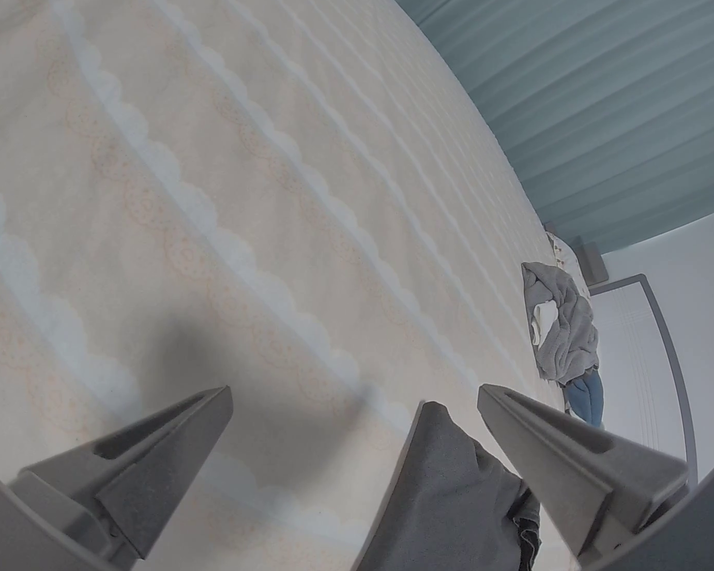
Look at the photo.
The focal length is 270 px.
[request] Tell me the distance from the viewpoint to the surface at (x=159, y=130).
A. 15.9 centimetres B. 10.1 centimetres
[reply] B
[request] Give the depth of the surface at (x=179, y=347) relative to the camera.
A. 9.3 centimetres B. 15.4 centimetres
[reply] A
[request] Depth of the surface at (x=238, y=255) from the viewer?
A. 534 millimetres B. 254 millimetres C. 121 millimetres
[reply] C
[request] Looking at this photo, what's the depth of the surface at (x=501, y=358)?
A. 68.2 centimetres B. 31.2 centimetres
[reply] B
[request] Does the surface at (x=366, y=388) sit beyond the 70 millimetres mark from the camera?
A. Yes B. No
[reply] A
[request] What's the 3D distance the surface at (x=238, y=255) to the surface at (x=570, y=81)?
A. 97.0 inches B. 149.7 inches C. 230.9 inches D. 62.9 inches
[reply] D
